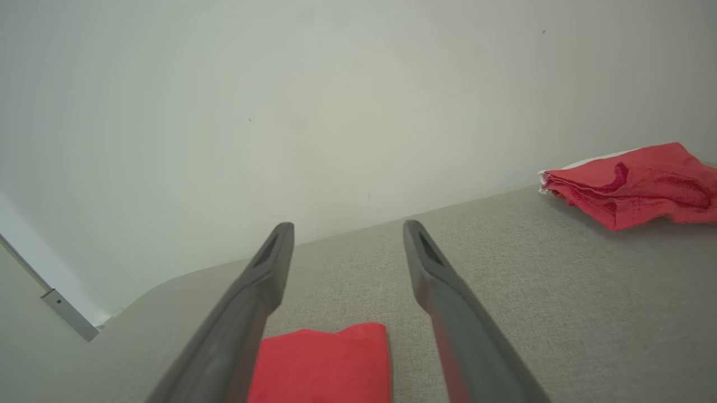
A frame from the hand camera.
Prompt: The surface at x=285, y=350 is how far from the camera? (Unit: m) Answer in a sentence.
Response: Seen from the camera, the surface at x=285, y=350 lies at a depth of 0.257 meters.

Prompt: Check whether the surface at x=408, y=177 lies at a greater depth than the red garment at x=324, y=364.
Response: yes

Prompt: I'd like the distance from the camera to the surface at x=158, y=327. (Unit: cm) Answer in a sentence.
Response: In this image, the depth of the surface at x=158, y=327 is roughly 42.0 centimeters.

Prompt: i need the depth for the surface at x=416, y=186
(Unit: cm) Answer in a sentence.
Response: Seen from the camera, the surface at x=416, y=186 lies at a depth of 61.6 centimeters.

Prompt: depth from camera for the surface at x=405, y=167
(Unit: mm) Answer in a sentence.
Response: The surface at x=405, y=167 has a depth from the camera of 602 millimeters.

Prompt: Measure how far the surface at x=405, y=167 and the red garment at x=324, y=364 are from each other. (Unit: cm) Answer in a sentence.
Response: The surface at x=405, y=167 and the red garment at x=324, y=364 are 46.0 centimeters apart.

